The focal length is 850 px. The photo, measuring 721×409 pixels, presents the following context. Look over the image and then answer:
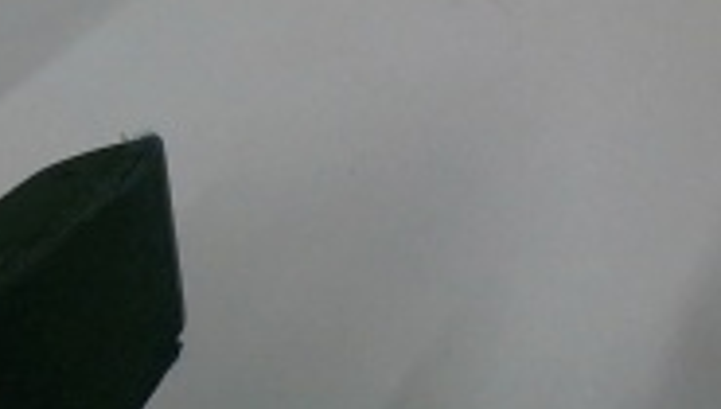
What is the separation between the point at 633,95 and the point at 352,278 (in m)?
0.073

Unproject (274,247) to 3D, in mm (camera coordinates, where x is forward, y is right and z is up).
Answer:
(160, -15, -7)

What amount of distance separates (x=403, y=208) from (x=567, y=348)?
41mm

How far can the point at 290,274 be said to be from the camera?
6.19 inches

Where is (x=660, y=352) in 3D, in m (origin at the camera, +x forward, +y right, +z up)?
(0.145, 0.053, -0.026)

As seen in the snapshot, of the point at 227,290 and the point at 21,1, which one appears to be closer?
the point at 227,290

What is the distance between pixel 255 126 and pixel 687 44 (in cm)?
9.8

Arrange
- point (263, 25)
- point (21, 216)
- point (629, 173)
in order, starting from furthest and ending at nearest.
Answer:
point (263, 25)
point (629, 173)
point (21, 216)

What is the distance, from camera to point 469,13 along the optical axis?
7.49 inches

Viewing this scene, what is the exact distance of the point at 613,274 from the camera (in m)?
0.154

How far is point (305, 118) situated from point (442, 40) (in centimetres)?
3.6

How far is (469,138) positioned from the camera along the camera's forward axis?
171 millimetres

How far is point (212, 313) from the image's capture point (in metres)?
0.154

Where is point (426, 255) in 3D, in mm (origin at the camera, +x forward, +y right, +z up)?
(158, 13, -9)

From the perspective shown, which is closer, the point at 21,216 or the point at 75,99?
the point at 21,216

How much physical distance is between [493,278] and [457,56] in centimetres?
5.4

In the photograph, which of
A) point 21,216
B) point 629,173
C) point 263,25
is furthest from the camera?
point 263,25

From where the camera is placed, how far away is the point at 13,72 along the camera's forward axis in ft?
0.607

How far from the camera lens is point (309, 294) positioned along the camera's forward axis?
0.509 feet

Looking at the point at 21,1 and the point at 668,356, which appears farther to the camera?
the point at 21,1

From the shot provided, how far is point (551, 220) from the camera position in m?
0.161

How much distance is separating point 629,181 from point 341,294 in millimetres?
61

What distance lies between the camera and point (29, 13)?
19.4cm
